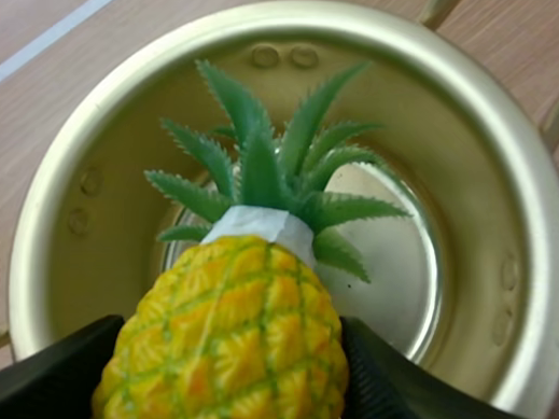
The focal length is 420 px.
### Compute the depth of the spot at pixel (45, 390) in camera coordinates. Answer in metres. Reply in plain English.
From the viewpoint of this photo, the spot at pixel (45, 390) is 0.079 metres away.

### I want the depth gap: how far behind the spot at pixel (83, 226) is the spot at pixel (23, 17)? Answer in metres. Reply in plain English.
The front-to-back separation from the spot at pixel (83, 226) back to the spot at pixel (23, 17) is 0.121 metres.

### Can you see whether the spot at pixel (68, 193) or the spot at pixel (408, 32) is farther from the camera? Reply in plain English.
As for the spot at pixel (68, 193) and the spot at pixel (408, 32), the farther away is the spot at pixel (68, 193).

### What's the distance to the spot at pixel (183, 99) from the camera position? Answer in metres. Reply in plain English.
The photo places the spot at pixel (183, 99) at a depth of 0.157 metres.

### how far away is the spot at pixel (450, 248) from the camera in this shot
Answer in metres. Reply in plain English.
The range from the camera to the spot at pixel (450, 248) is 0.158 metres.

